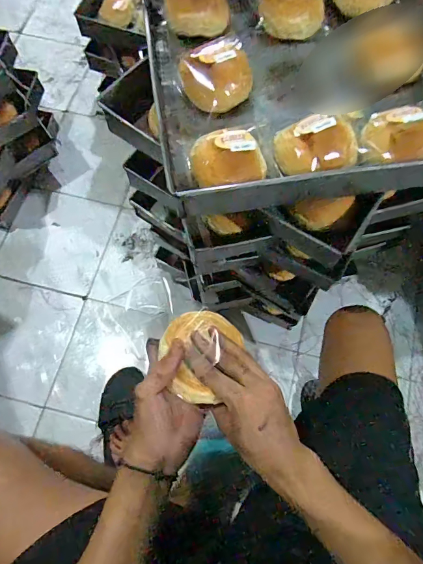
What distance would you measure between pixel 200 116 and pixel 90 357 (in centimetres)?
78.5

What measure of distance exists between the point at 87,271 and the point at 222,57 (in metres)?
0.815

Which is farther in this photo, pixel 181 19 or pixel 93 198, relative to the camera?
pixel 93 198

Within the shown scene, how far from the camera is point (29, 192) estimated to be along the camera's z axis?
125.1 cm

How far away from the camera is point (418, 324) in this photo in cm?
108.3

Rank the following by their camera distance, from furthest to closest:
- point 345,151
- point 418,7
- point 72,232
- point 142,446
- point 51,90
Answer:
1. point 51,90
2. point 72,232
3. point 418,7
4. point 345,151
5. point 142,446

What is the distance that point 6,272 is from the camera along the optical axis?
117.8 centimetres

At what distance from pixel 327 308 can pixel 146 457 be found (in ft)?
2.748

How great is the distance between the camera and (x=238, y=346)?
1.370 feet

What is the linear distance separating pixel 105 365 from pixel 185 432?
2.486 feet

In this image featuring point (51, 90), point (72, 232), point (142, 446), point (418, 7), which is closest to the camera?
point (142, 446)

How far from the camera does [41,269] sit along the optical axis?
3.886 feet

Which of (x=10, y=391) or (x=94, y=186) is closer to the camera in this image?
(x=10, y=391)

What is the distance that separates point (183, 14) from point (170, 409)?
0.562 m

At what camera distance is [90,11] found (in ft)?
3.778

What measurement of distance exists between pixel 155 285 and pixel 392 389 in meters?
0.770

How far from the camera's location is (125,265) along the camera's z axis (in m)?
1.171

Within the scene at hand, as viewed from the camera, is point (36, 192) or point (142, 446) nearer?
point (142, 446)

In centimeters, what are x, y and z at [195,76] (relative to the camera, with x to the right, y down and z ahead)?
(-2.2, -27.9, 52.3)

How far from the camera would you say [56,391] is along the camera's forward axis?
105.6 cm

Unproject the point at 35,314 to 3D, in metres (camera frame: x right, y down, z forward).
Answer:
(-0.522, 0.097, 1.145)

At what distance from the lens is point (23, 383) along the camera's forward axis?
42.82 inches

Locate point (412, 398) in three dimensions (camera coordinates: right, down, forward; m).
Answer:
(0.549, 0.318, 1.033)
